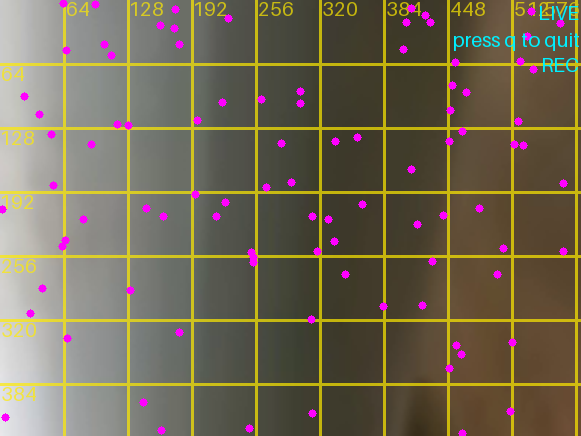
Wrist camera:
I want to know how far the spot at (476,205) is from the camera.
~484 mm
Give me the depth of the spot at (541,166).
~457 mm
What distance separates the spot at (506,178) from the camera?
~473 mm
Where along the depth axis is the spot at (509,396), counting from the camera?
~415 mm
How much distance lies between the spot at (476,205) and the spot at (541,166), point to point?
~40 mm
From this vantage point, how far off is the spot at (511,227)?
~455 mm
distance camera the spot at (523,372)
~414 mm
